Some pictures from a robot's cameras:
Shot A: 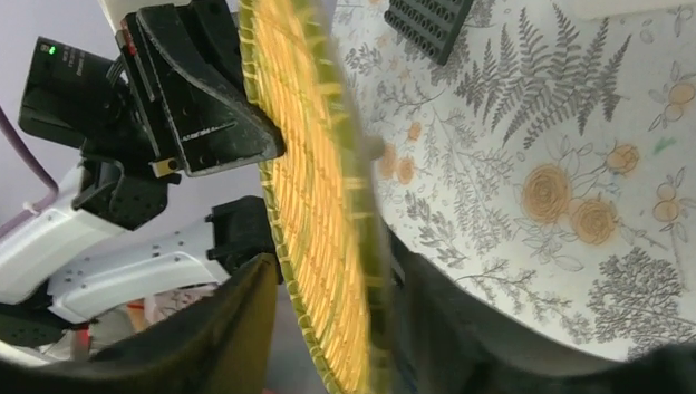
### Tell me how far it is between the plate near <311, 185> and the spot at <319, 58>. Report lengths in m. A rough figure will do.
0.11 metres

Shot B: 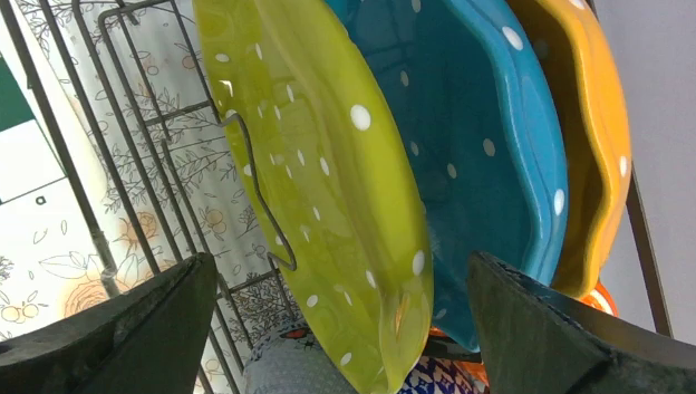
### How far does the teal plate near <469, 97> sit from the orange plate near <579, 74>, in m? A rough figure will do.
0.04 metres

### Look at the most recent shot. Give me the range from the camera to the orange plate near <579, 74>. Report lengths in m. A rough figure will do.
0.15 metres

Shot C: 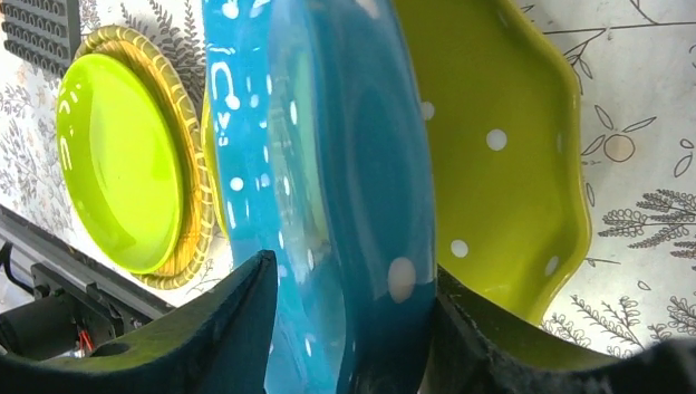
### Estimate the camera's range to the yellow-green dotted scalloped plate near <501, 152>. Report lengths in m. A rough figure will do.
0.18 metres

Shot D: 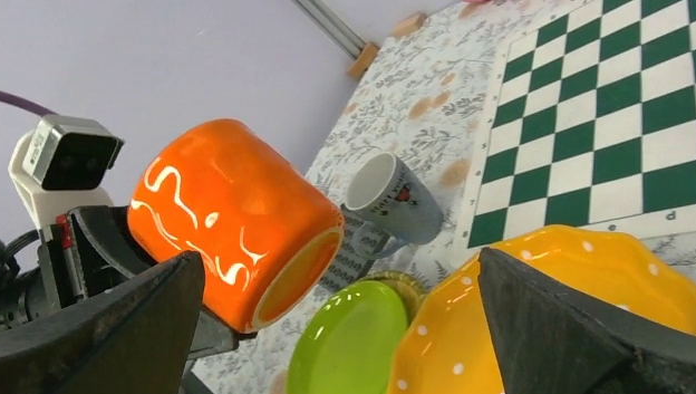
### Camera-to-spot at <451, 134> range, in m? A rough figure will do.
0.58 metres

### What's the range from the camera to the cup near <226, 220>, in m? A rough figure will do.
0.23 metres

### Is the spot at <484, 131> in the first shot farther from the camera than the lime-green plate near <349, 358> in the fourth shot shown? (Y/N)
N

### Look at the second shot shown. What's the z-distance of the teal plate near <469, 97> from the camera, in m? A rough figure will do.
0.17 metres

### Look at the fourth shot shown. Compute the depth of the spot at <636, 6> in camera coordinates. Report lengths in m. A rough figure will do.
0.46 metres

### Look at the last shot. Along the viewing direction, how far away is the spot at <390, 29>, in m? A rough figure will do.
0.94 metres

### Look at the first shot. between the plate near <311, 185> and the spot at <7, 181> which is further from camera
the spot at <7, 181>

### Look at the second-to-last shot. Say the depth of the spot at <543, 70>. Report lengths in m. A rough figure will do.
0.15 metres

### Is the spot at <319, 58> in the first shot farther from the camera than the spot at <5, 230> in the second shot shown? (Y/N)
N

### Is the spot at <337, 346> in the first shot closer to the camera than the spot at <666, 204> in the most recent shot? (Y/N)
Y

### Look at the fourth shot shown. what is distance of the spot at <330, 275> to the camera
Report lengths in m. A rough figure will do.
0.57 metres

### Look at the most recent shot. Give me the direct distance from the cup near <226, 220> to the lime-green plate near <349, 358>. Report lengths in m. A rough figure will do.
0.27 metres

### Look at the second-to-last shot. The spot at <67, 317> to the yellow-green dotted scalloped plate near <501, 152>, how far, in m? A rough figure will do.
0.49 metres

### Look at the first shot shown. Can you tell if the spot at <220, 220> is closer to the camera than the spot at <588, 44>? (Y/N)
N

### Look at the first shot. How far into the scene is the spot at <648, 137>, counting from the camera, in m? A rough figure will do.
0.26 metres

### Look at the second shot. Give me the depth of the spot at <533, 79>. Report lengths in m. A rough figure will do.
0.14 metres

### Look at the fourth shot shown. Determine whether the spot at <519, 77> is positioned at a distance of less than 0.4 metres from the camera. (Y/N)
N

